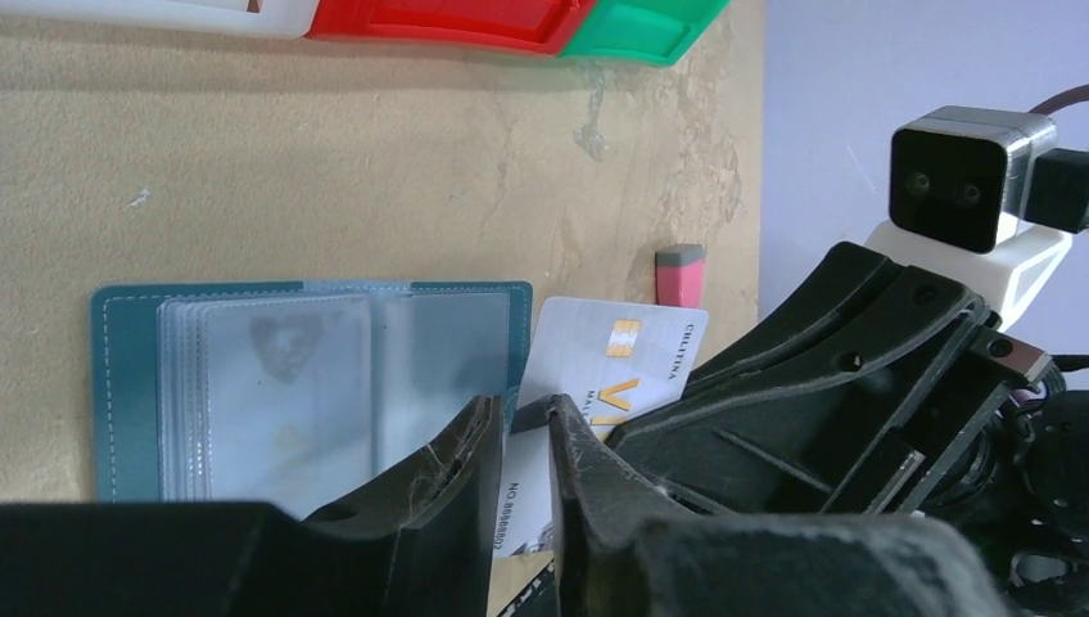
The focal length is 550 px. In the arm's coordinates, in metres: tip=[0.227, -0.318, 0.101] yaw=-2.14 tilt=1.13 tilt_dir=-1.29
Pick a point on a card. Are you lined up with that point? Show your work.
Card: at (614, 350)
Where the gripper would land if lowered straight down: (523, 407)
Error right in the picture: about 0.012 m
Error up in the picture: about 0.016 m
Picture right, in the arm's axes = (cos(yaw), sin(yaw)) = (cos(-2.14), sin(-2.14)) = (-0.539, -0.842)
Picture up, in the arm's axes = (-sin(yaw), cos(yaw)) = (0.842, -0.539)
Move = error right * picture right + error up * picture up = 0.012 * (-0.539, -0.842) + 0.016 * (0.842, -0.539) = (0.007, -0.019) m
Target = tip + move = (0.227, -0.318) + (0.007, -0.019) = (0.234, -0.337) m
Length of the move = sqrt(0.007^2 + (-0.019)^2) = 0.02025 m
Lined up (within 0.02 m)? 0.02025 >= 0.02, so no
